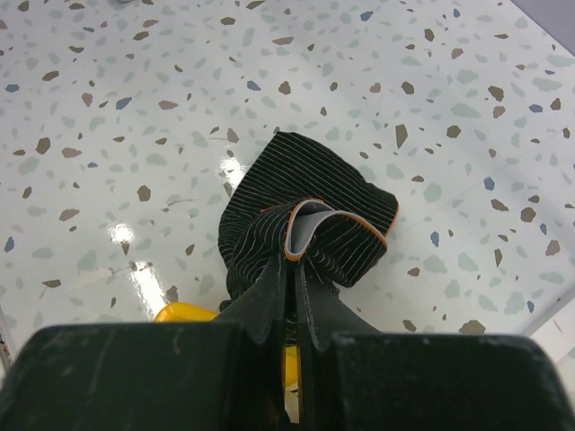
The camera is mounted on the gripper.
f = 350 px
What's the depth of the spot at pixel (401, 287) in this frame in metres? No need to be exact.
That's 0.34 metres.
More than 0.6 metres between the camera and the spot at pixel (193, 225)? Yes or no?
No
The spot at pixel (128, 247) is less than 0.8 metres from camera, true? Yes or no?
Yes
Which lies at a shorter distance from the camera: the spot at pixel (316, 304) or the spot at pixel (221, 259)?
It's the spot at pixel (316, 304).
